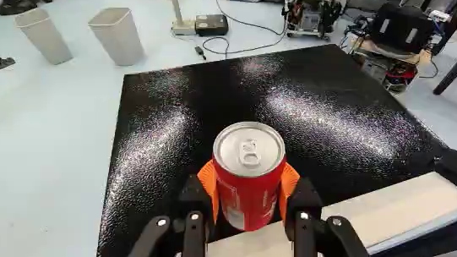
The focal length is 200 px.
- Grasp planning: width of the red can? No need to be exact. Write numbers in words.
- two inches
